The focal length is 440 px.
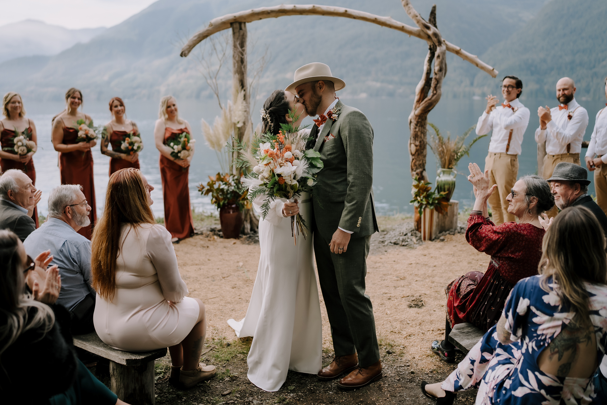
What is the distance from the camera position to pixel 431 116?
60352 millimetres

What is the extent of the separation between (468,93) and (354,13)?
68789 mm

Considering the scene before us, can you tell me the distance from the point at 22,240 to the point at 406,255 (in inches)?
191

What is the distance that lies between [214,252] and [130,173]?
13.7 ft

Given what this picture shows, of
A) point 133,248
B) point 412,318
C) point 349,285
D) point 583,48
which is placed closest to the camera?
point 133,248

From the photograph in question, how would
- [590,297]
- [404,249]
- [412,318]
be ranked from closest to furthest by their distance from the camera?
[590,297], [412,318], [404,249]

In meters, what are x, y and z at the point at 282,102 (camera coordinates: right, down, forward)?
(-0.15, -0.72, 3.22)

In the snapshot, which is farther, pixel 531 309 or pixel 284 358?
pixel 284 358

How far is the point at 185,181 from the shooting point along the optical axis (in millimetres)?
7112

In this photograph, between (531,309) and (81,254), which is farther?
(81,254)

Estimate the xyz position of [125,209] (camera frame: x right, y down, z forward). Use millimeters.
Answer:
(-1017, 37, 2515)

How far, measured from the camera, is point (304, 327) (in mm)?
3262

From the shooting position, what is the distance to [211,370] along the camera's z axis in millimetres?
3153

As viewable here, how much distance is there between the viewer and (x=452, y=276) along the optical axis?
18.0 feet

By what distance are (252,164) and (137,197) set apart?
0.82 meters

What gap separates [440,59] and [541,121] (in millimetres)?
1743

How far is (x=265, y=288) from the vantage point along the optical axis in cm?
317

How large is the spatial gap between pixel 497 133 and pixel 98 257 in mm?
5852

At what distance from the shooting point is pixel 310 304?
3.25 meters

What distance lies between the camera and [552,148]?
6.11 meters

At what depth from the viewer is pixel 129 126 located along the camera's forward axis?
678 cm

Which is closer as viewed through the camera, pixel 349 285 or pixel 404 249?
pixel 349 285

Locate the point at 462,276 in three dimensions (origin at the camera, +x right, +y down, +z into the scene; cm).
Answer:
(113, 52, 316)
